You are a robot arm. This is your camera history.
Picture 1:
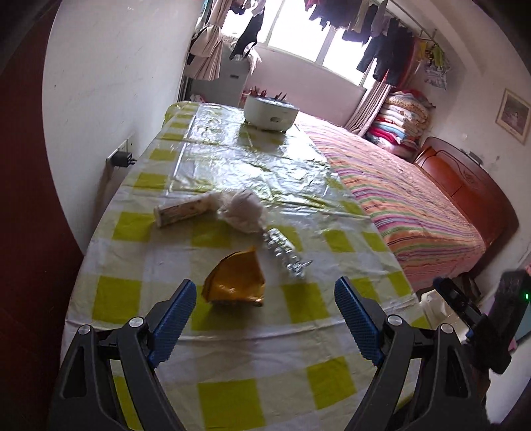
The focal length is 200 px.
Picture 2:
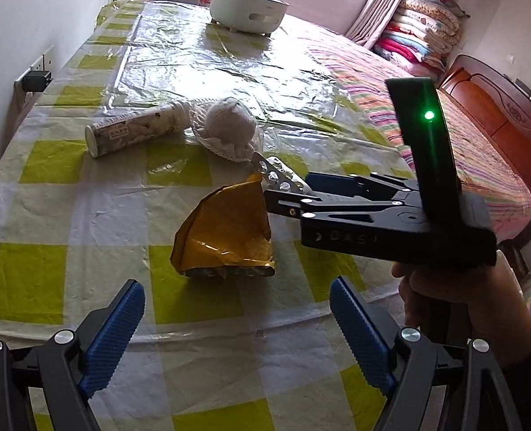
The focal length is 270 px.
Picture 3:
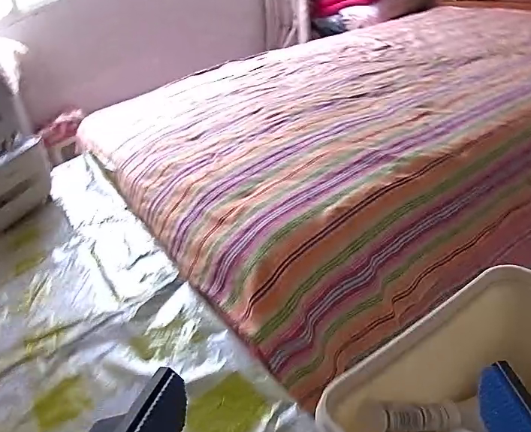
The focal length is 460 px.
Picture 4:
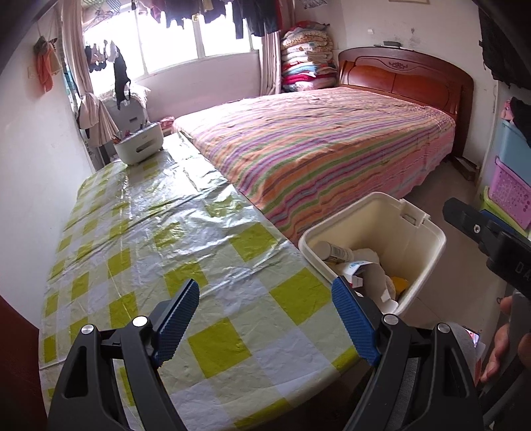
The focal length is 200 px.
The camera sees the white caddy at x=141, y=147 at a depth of 64.4 cm.
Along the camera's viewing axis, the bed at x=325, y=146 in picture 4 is 51.4 cm out.
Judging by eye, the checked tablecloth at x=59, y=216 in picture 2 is 15.2 cm from the camera.
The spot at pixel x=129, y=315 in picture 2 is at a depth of 9.3 cm.
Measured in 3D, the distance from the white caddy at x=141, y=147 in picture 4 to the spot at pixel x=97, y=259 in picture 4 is 52.0 cm.
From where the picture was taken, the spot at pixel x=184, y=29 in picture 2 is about 49.4 cm away.
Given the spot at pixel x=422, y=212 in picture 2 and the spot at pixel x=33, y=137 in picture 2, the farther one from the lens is the spot at pixel x=33, y=137 in picture 2.
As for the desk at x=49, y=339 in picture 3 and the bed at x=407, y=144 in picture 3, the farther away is the bed.
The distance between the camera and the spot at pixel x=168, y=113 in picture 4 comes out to 217.9 cm.
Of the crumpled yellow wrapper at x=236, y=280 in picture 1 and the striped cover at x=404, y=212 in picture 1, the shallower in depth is the crumpled yellow wrapper.
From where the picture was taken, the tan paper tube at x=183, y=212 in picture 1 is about 26.4 cm away.
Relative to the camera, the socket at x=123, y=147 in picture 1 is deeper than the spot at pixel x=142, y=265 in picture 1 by 38.6 cm.
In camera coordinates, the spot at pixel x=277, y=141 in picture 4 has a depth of 57.0 cm.
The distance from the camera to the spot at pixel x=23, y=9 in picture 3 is 226.8 cm.
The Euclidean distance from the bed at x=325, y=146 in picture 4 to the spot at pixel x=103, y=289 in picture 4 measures 60.8 cm.
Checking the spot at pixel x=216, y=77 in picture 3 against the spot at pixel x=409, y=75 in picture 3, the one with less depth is the spot at pixel x=409, y=75 in picture 3.
